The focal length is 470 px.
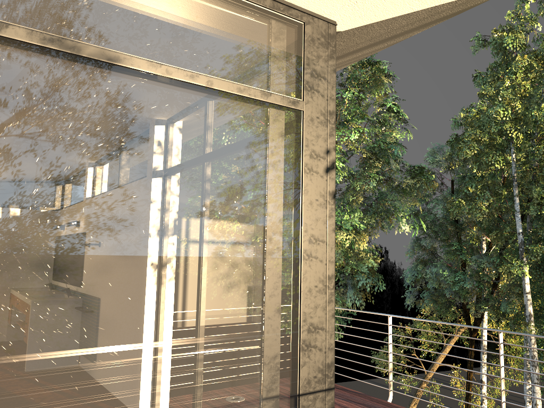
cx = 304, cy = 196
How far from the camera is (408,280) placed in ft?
55.1

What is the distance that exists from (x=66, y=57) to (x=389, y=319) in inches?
141

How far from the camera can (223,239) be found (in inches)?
75.8

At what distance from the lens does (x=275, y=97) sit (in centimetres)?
215

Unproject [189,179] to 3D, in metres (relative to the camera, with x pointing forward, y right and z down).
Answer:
(1.86, -0.46, -0.07)

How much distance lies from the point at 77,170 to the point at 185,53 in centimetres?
64

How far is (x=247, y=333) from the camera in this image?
195 centimetres

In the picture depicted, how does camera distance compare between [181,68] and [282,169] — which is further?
[282,169]

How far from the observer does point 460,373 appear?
5422 cm

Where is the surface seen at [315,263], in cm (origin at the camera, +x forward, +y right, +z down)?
(219, 5, 31)

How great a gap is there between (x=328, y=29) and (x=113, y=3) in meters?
1.06

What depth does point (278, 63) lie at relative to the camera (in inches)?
86.0

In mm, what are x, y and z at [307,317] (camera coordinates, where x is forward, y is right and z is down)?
(2136, 11, 548)

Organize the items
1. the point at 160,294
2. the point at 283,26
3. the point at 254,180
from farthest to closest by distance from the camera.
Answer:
the point at 283,26, the point at 254,180, the point at 160,294

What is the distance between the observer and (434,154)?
53.0 feet

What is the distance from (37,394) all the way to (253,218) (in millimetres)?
979

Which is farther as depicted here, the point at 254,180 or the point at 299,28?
the point at 299,28

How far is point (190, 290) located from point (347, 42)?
68.1 inches

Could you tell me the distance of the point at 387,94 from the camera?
439 inches

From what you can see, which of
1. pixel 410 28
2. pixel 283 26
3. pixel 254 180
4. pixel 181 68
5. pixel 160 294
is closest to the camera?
pixel 160 294

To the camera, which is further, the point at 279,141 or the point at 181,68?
the point at 279,141

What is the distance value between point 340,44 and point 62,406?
2.26m

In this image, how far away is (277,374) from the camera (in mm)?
2019
